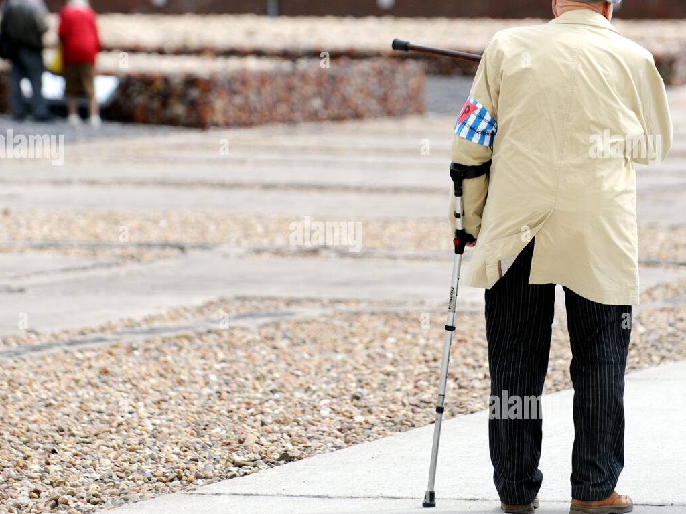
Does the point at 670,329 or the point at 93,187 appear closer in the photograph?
the point at 670,329

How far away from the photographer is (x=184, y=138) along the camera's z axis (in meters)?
21.3

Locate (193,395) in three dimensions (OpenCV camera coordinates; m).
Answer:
(-0.68, 0.63, 6.63)

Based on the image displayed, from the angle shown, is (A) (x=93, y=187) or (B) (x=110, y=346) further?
(A) (x=93, y=187)

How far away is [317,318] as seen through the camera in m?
8.41

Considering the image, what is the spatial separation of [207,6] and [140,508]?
132ft

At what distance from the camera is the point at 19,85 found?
2190cm

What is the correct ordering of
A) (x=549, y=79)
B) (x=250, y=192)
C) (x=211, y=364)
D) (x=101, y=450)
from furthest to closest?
(x=250, y=192) > (x=211, y=364) > (x=101, y=450) > (x=549, y=79)

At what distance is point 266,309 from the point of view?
8.72 m

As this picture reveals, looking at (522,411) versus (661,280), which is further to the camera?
(661,280)

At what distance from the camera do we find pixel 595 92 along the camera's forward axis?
458 cm

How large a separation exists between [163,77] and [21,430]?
1756cm

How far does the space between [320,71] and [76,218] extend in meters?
12.2

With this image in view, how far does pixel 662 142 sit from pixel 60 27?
18.0m

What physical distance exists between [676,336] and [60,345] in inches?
130

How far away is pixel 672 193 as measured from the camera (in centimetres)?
1512

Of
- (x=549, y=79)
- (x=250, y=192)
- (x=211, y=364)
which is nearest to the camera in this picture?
(x=549, y=79)

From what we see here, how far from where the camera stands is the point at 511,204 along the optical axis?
15.1 feet

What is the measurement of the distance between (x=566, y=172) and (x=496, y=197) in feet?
0.78

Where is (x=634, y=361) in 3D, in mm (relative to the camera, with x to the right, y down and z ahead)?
(1470, 528, 7335)

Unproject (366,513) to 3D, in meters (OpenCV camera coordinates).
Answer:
(0.08, 0.84, 4.77)

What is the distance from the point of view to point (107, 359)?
7296 mm

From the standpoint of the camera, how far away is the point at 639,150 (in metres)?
4.68
